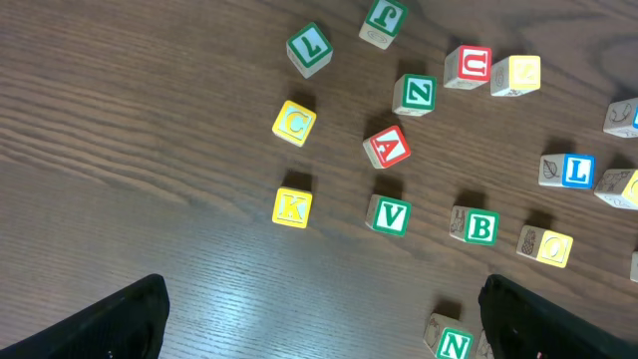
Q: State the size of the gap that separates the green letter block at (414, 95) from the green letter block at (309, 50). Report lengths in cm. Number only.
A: 6.3
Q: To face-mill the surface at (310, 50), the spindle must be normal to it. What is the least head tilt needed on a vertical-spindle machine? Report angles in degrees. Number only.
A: 2
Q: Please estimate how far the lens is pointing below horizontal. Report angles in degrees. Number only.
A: 86
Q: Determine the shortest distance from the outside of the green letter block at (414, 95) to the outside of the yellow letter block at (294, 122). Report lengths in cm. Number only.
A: 7.3
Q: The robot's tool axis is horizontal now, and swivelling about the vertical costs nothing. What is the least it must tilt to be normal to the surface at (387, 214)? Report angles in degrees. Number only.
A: 89
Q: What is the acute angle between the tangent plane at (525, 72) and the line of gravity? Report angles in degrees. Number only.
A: 89
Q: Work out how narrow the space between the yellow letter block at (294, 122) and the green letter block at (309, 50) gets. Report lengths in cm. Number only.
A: 2.6
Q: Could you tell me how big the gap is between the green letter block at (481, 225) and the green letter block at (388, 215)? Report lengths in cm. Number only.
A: 5.3
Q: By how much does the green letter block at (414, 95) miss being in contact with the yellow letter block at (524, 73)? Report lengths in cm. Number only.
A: 6.9
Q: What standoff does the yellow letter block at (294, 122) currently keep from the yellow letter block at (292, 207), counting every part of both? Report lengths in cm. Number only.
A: 3.7
